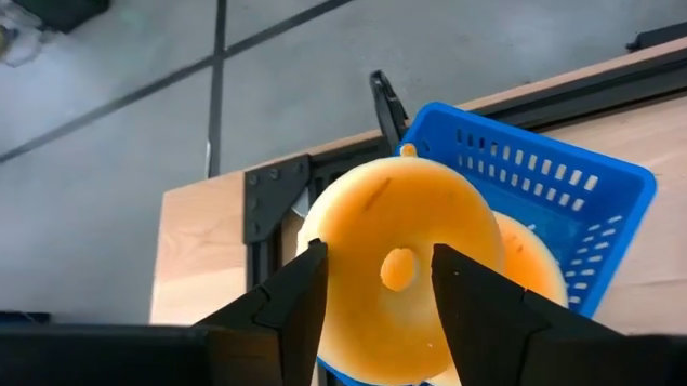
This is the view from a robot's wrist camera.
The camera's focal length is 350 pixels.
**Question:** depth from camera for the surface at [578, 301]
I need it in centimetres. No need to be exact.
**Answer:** 15 cm

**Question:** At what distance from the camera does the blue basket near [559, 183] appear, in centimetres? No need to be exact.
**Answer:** 18 cm

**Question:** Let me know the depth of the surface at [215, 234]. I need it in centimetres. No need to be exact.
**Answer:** 31 cm

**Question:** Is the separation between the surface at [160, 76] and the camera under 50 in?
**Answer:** No

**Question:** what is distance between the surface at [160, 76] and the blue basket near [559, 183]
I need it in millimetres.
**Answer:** 2172 mm

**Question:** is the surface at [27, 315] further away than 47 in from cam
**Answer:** Yes

